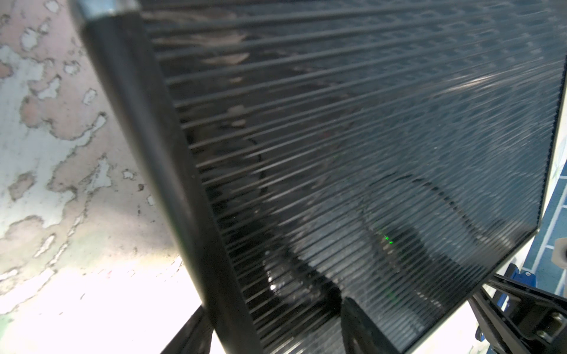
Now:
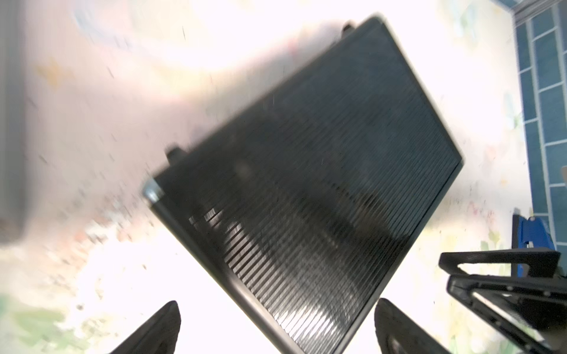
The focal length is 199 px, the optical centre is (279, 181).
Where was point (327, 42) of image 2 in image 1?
out of view
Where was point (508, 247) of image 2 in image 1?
[490, 292]
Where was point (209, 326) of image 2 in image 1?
[155, 318]
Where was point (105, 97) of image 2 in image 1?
out of view
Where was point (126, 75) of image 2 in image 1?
out of view
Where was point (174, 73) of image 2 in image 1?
out of view
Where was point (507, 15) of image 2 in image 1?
out of view
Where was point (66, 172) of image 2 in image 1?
out of view
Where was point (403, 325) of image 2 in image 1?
on the gripper
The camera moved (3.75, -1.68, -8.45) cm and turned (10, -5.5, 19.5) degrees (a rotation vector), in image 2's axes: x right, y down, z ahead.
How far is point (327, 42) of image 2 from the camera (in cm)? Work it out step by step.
In image 1: out of view, so can't triangulate
Depth ≈ 26.6 cm
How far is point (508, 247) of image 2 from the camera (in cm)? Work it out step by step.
In image 1: (490, 292)
Lens distortion: small, but non-square pixels can throw off triangulation
Depth ≈ 40.0 cm
